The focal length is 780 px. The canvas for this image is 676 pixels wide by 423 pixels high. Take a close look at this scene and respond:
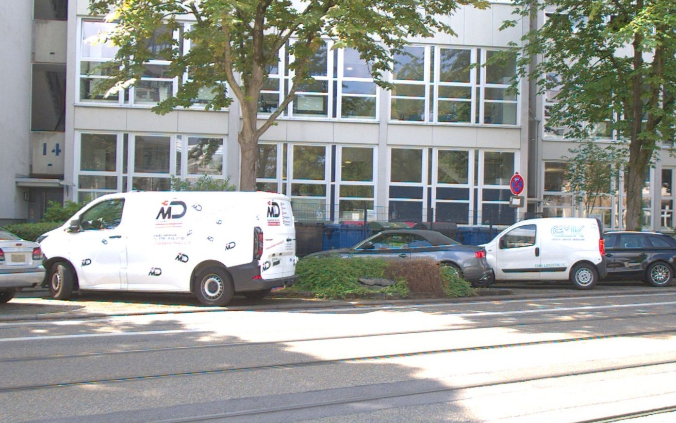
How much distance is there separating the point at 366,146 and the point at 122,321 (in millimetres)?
21391

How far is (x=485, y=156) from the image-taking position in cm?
2983

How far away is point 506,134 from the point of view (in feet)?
98.0

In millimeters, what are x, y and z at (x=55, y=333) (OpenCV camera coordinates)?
(-3305, 1367, 9264)

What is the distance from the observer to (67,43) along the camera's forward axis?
2760 cm

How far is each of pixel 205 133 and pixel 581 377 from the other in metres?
21.6

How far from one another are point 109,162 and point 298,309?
66.9ft

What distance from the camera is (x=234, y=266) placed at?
1347 cm

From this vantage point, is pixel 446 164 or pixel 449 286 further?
pixel 446 164

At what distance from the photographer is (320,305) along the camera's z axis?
13.6 meters

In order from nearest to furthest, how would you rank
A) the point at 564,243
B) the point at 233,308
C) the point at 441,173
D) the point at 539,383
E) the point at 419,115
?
the point at 539,383
the point at 233,308
the point at 564,243
the point at 419,115
the point at 441,173

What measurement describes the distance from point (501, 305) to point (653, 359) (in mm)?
5579

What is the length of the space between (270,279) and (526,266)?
8.24m

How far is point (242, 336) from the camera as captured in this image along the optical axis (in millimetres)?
9409

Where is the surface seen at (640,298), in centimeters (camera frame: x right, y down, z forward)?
(601, 164, 1545)

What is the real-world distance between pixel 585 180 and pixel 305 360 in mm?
28779

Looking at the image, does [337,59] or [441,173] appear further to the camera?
[441,173]

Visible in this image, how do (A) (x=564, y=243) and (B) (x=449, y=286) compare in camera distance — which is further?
(A) (x=564, y=243)

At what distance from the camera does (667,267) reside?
20.6 metres

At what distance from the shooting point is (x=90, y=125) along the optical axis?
88.2ft

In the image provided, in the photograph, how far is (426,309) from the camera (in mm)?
13098

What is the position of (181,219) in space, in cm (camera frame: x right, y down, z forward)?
(-274, 14, 1383)

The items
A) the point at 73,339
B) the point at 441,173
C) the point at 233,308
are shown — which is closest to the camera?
the point at 73,339
